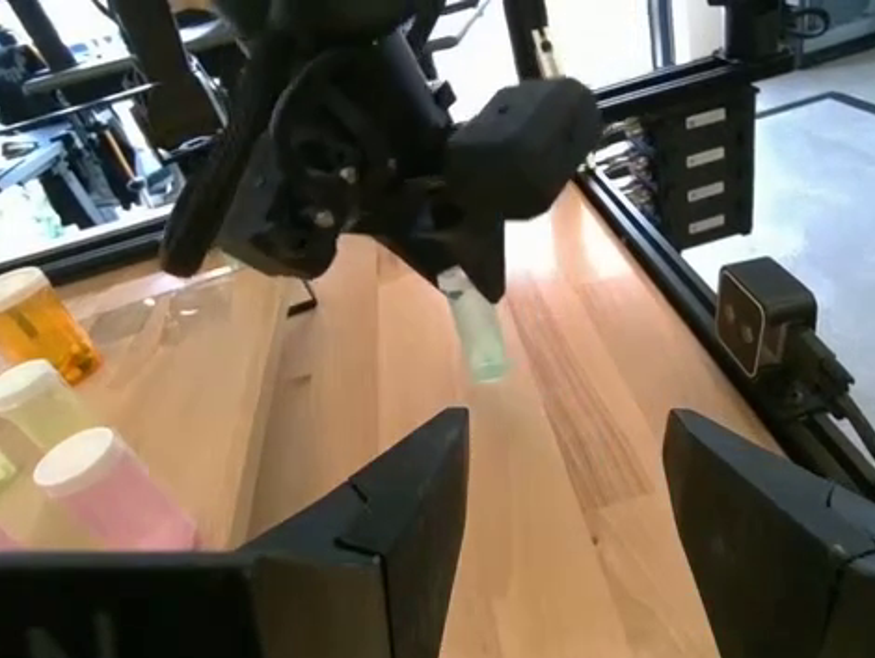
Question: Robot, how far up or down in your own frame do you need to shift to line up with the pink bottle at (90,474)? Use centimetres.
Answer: 5.9 down

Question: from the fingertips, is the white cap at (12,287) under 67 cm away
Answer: yes

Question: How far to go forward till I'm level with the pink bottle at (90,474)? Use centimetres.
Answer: 8.2

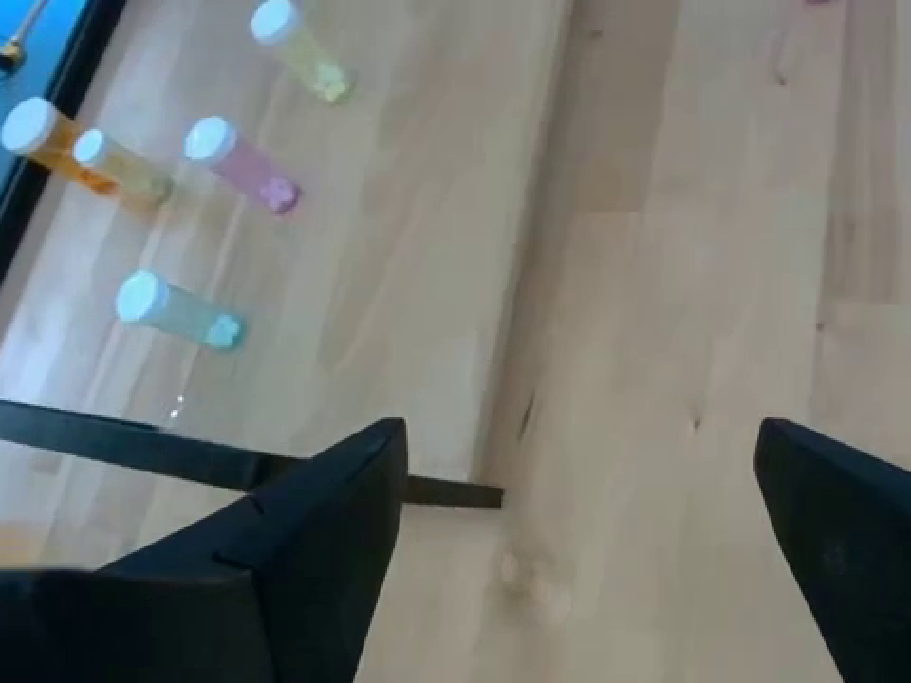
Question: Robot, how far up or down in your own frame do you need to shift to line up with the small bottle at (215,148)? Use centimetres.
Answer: 4.4 up

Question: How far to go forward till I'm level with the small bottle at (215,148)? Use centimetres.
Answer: 23.2

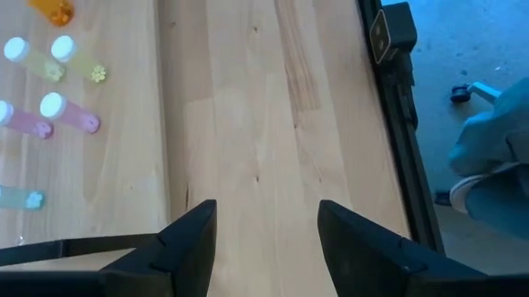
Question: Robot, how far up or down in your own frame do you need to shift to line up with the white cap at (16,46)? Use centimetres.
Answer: 7.0 up

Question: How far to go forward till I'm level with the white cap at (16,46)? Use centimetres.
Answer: 25.5

